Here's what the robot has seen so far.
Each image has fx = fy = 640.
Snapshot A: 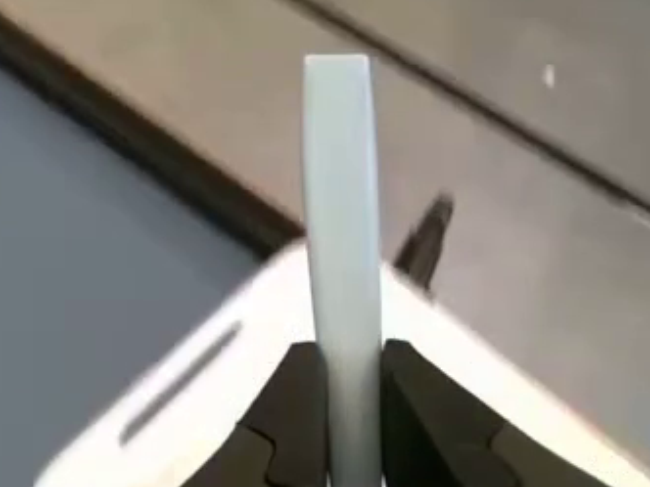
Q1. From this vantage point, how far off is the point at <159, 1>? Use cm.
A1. roughly 170.0 centimeters

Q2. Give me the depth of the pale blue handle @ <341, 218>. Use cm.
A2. roughly 11.6 centimeters

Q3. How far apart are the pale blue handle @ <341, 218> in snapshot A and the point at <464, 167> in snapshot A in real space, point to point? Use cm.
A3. roughly 154.3 centimeters

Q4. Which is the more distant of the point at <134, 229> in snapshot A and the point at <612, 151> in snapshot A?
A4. the point at <612, 151> in snapshot A

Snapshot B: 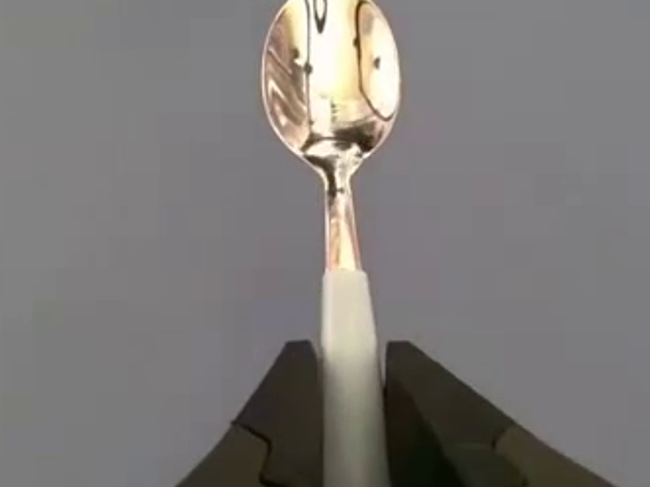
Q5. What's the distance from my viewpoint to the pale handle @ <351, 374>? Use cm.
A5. roughly 10.4 centimeters

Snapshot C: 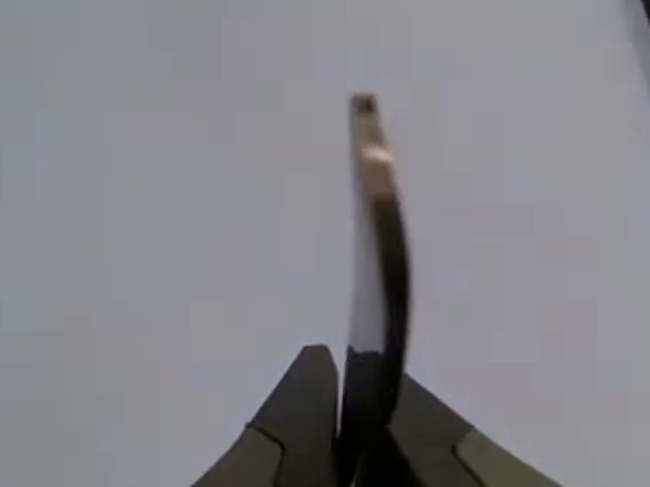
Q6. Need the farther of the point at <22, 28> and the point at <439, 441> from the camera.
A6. the point at <22, 28>

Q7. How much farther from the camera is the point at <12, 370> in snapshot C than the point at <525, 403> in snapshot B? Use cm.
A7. 8.9 centimeters

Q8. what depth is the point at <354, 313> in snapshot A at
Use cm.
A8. roughly 11.0 centimeters

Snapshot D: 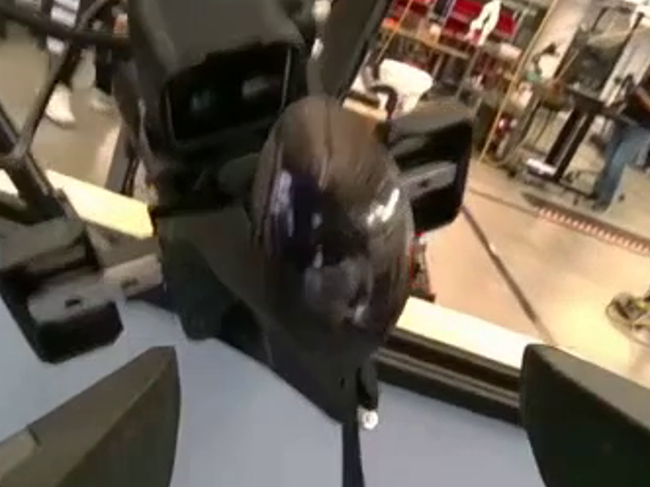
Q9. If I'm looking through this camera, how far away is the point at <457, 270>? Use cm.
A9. roughly 330.9 centimeters

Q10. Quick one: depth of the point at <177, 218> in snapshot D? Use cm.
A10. roughly 21.4 centimeters

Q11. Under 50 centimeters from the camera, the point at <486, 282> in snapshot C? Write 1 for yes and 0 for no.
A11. 1

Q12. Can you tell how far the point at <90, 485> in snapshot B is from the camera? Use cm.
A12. roughly 18.9 centimeters

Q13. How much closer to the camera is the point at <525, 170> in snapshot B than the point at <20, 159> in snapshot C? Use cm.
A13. 9.5 centimeters

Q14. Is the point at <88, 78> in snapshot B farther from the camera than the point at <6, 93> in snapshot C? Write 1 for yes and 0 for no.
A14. 0

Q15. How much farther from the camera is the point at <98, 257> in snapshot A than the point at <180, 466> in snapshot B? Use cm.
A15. 9.4 centimeters

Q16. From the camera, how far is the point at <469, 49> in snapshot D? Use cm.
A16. roughly 484.7 centimeters

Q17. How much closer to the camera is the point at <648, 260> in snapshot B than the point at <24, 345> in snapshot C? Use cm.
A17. 7.4 centimeters

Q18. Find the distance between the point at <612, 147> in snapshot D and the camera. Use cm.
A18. roughly 483.0 centimeters

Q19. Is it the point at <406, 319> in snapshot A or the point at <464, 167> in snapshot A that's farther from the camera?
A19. the point at <464, 167> in snapshot A

